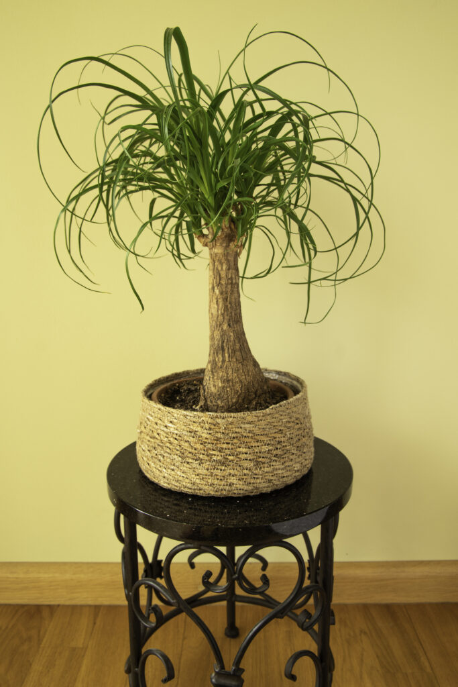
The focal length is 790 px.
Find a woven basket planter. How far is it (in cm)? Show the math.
Location: (226, 444)
Endpoints: (137, 447), (312, 439)
Size in pixels = sqrt((312 - 137)**2 + (447 - 439)**2) = 175 px
Physical size ~ 21.5 cm
Distance from the camera = focal length * physical size / size in pixels = 790 * 21.5 / 175 = 97.1 cm
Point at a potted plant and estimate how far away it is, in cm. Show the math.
Location: (223, 217)
Endpoints: (175, 27), (244, 491)
Size in pixels = sqrt((244 - 175)**2 + (491 - 27)**2) = 469 px
Physical size ~ 60.2 cm
Distance from the camera = focal length * physical size / size in pixels = 790 * 60.2 / 469 = 101.4 cm
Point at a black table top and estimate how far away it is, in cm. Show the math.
Location: (233, 510)
Endpoints: (115, 506), (348, 500)
Size in pixels = sqrt((348 - 115)**2 + (506 - 500)**2) = 233 px
Physical size ~ 28.4 cm
Distance from the camera = focal length * physical size / size in pixels = 790 * 28.4 / 233 = 96.3 cm
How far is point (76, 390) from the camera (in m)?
1.366
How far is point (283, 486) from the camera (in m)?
0.998
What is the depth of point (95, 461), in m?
1.400
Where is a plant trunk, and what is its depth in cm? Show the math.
Location: (229, 336)
Endpoints: (224, 221), (235, 411)
Size in pixels = sqrt((235 - 224)**2 + (411 - 221)**2) = 190 px
Physical size ~ 24.8 cm
Distance from the camera = focal length * physical size / size in pixels = 790 * 24.8 / 190 = 103.1 cm
